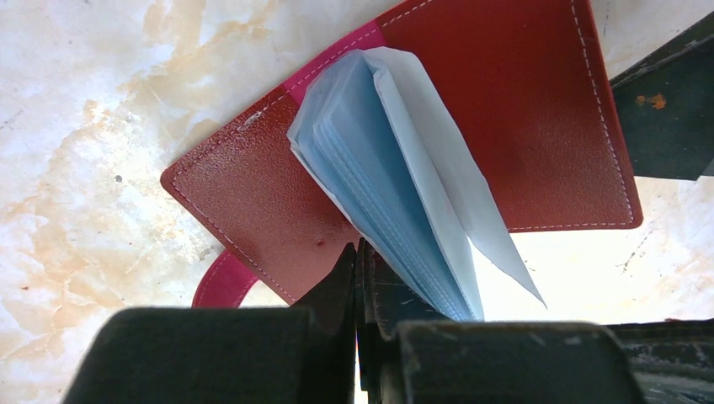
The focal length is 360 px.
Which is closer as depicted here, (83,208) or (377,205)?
(377,205)

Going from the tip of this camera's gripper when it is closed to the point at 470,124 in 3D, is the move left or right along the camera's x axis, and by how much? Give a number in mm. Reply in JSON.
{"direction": "right", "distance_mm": 38}

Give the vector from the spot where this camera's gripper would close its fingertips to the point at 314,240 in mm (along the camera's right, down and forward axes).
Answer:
(-21, -3, 10)

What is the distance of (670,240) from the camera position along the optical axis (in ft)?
0.72

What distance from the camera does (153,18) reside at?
0.12 metres

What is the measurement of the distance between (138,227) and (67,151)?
0.04m

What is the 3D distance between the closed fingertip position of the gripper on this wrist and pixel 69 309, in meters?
0.13

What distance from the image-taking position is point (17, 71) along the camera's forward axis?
116 mm

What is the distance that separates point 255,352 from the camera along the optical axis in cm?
3.1

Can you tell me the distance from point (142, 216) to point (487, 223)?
5.16 inches

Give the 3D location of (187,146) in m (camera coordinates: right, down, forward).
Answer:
(-0.067, -0.021, 0.137)

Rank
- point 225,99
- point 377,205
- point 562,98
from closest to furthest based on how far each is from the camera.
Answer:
point 377,205 → point 562,98 → point 225,99

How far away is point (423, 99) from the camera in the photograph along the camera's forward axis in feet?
0.35

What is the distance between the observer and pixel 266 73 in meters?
0.13

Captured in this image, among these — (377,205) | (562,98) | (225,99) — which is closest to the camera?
(377,205)

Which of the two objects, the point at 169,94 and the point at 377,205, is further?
the point at 169,94

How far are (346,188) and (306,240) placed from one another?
2.94 inches

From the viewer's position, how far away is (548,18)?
0.328 feet

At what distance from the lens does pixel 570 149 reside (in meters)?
0.12

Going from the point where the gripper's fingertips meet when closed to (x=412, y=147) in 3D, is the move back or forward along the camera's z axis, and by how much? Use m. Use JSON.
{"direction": "back", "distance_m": 0.047}

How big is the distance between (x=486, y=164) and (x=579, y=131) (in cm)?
3.2

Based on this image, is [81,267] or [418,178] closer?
[418,178]

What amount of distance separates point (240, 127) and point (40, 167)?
0.07 meters

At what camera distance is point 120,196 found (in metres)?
0.14

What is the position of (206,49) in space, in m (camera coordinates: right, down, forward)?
(-0.054, -0.053, 0.125)

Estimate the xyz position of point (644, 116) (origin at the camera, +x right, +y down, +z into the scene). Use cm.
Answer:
(9.2, -2.8, 11.8)

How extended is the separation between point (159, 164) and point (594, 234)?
22.1 cm
